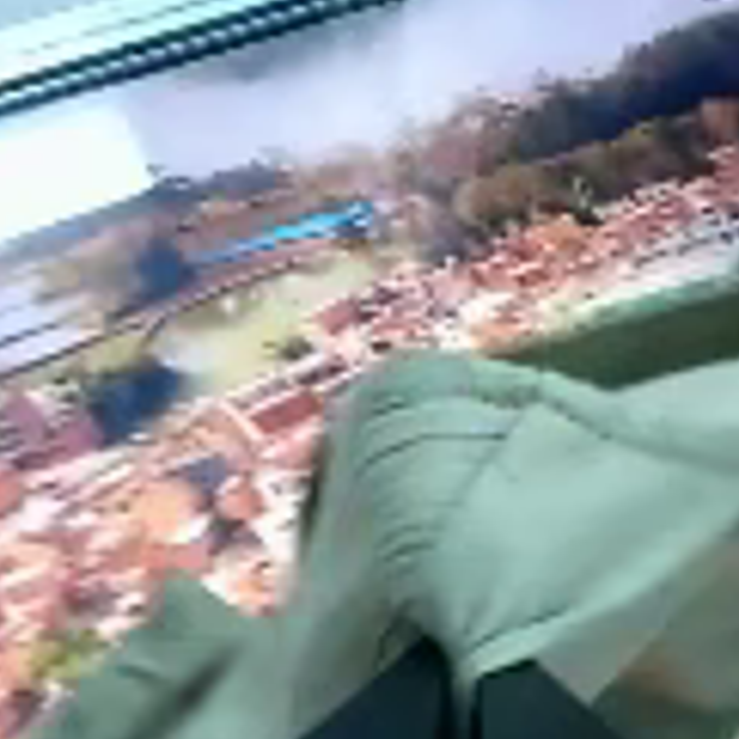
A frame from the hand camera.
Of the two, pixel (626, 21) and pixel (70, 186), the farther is pixel (626, 21).
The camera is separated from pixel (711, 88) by 1.04 m.
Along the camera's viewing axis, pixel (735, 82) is 1.05 m out.
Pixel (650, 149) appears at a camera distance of 0.98 m.
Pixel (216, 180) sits 0.94 m from the camera.
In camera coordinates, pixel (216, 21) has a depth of 1.07 m.
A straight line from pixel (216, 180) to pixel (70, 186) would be 0.09 m long.
